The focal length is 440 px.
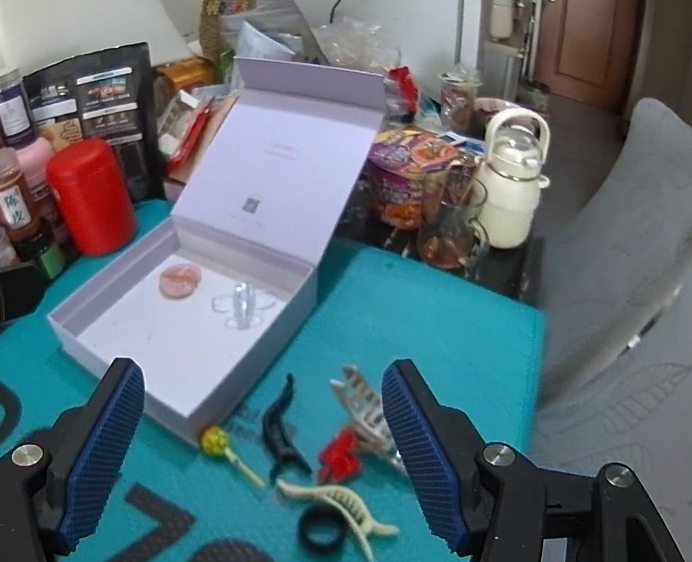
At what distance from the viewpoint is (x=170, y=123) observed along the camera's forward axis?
0.63 metres

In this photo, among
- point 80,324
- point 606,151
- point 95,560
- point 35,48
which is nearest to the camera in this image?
point 95,560

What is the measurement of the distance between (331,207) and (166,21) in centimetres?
55.0

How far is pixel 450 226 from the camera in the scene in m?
0.56

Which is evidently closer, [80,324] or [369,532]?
[369,532]

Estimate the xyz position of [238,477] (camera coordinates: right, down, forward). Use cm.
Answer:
(-9.0, 18.0, 36.6)

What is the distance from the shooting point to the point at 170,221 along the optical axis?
550 mm

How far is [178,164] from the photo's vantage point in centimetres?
60.7

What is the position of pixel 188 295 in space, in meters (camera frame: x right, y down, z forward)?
(-0.192, 0.019, 0.521)

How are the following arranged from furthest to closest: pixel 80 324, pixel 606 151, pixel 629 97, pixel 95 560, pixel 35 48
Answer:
pixel 629 97, pixel 606 151, pixel 35 48, pixel 80 324, pixel 95 560

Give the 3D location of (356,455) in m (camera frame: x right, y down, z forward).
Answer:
(0.014, 0.161, 0.389)

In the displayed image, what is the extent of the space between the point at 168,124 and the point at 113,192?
162mm

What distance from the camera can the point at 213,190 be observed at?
54.5 centimetres

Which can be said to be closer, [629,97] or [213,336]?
[213,336]

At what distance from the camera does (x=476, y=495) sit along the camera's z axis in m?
0.07

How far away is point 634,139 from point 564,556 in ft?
2.52

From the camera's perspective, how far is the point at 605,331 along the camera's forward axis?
62.4 centimetres

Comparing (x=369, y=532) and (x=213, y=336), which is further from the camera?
(x=213, y=336)

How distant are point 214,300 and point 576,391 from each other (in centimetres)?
47.6

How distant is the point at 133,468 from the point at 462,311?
392 mm

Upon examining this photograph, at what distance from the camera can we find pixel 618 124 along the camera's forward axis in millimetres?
2972

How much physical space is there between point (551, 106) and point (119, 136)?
133.80 inches

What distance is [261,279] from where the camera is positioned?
542 millimetres
